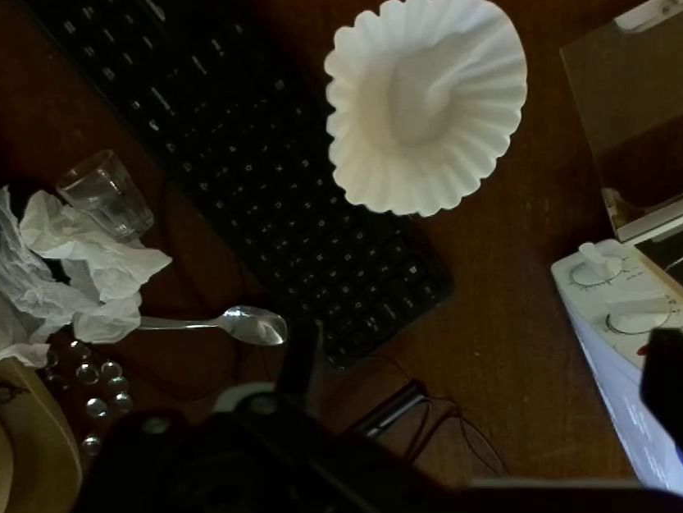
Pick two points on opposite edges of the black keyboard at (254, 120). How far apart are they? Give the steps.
True size: about 12.8 cm
Opposite edges: (179, 184), (303, 80)
Size in the image = sqrt((303 - 179)^2 + (184 - 80)^2) = 162 px
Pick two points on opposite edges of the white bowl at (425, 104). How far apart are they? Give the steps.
True size: about 14.5 cm
Opposite edges: (332, 106), (526, 98)
Size in the image = sqrt((526 - 332)^2 + (106 - 98)^2) = 194 px
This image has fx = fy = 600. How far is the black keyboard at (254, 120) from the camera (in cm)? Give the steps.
Distance = focal length * true size / size in the image = 600 * 12.8 / 162 = 47.4 cm
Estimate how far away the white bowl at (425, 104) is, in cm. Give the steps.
Distance = focal length * true size / size in the image = 600 * 14.5 / 194 = 44.8 cm
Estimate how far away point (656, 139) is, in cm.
50.4
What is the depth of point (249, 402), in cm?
11.5
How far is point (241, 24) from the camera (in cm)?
44.1
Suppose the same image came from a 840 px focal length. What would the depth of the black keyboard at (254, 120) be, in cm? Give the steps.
Distance = focal length * true size / size in the image = 840 * 12.8 / 162 = 66.4 cm
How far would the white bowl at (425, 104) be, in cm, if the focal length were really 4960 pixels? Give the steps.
Distance = focal length * true size / size in the image = 4960 * 14.5 / 194 = 370.7 cm
